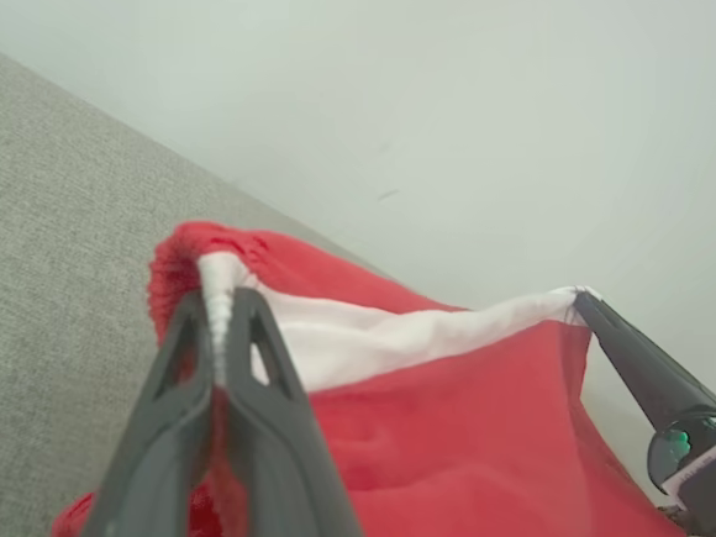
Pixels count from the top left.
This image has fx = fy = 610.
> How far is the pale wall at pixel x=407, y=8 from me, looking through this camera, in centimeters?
49.0
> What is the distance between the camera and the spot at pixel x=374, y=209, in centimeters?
58.3
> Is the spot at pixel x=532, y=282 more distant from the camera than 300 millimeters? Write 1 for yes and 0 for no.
1
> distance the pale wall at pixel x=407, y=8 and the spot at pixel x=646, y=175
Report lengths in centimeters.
28.9
